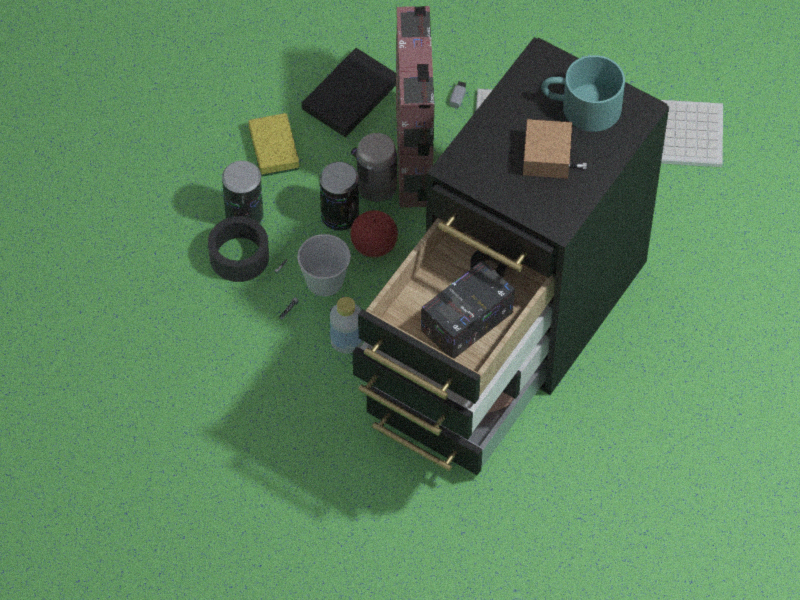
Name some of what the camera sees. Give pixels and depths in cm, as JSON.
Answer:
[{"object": "sponge", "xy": [273, 144], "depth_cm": 480.2}]

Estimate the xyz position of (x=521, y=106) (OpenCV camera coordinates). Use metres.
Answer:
(0.190, -0.303, 4.327)

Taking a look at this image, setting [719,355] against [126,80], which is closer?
[719,355]

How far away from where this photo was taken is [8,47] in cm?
494.7

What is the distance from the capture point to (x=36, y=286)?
4.68 meters

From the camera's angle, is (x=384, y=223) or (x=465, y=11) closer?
(x=384, y=223)

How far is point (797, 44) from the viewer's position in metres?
4.96

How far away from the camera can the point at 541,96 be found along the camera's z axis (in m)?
4.34

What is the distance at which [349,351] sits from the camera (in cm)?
460.8

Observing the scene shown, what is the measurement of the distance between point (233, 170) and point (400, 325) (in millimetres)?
514

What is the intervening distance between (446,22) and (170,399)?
2.987ft

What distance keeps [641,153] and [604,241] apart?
0.528 ft

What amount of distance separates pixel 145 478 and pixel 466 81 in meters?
0.96

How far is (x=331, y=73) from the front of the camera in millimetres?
4890

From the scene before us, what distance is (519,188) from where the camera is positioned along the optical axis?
4.25 m

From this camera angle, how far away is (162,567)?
4403mm

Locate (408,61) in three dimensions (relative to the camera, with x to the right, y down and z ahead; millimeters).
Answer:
(14, -394, 4556)
